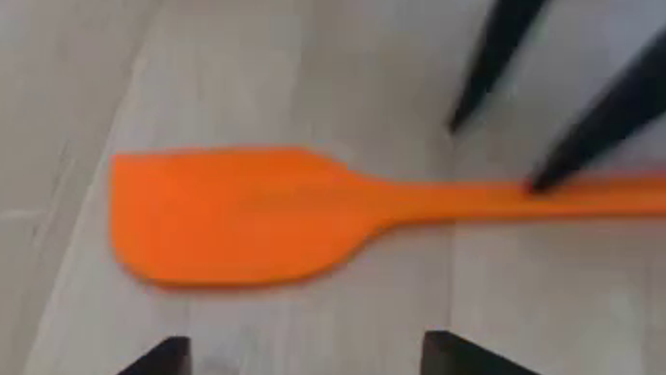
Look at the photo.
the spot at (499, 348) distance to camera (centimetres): 14.5
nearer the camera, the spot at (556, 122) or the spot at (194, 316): spot at (194, 316)
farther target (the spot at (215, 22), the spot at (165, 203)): spot at (215, 22)
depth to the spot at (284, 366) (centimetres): 13.3
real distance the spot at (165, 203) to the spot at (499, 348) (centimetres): 8.5
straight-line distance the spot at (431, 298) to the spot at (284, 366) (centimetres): 3.9
